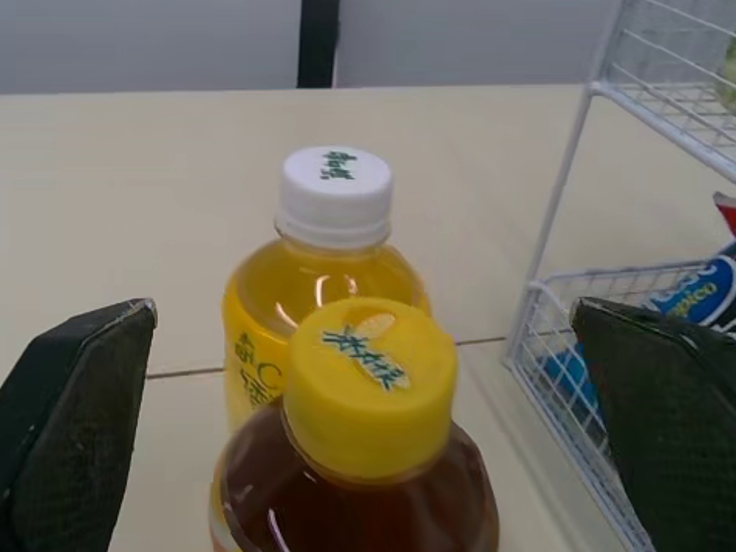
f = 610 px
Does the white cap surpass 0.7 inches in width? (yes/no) yes
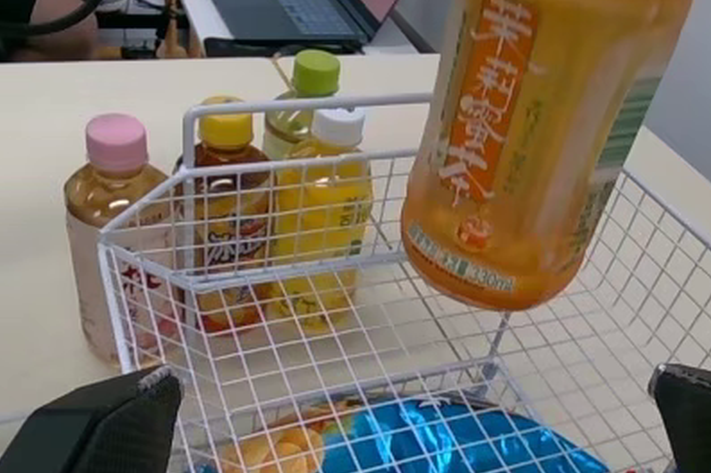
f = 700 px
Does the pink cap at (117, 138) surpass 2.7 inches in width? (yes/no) no
